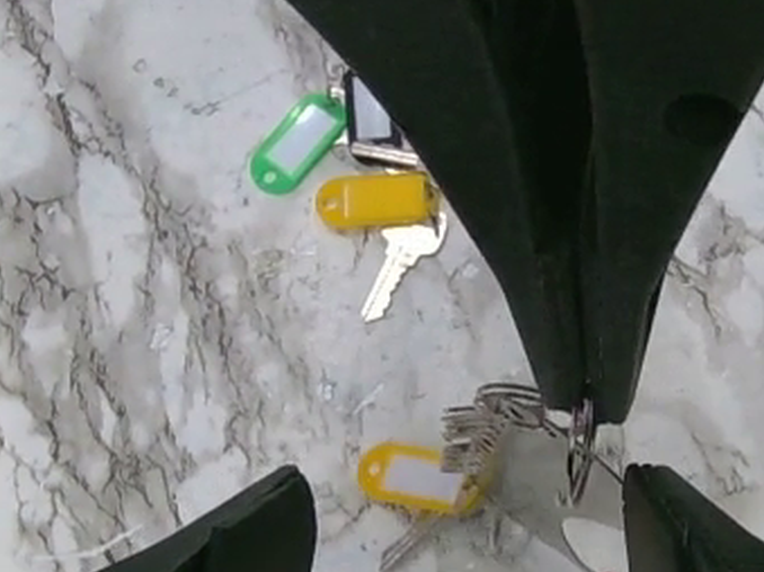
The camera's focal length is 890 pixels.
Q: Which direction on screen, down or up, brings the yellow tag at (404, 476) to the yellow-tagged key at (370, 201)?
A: Up
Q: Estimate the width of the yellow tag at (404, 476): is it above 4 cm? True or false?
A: False
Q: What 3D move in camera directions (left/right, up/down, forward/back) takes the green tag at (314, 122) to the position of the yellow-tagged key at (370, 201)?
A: Right: 2.5 cm; down: 3.5 cm; back: 1.0 cm
